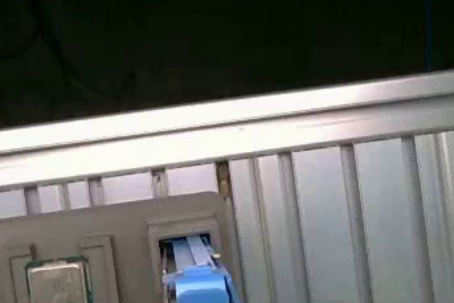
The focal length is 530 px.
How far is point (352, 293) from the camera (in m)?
0.333
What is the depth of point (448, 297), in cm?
33.6
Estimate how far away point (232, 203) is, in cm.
33.4
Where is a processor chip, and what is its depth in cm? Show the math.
Location: (58, 283)
Edges: (30, 293), (89, 286)
Span in the image = √((89 − 30)² + (293 − 286)²) = 59 px
True span ≈ 3.5 cm
Depth = focal length × true span ÷ span in the image = 530 × 3.5 ÷ 59 = 31.4 cm
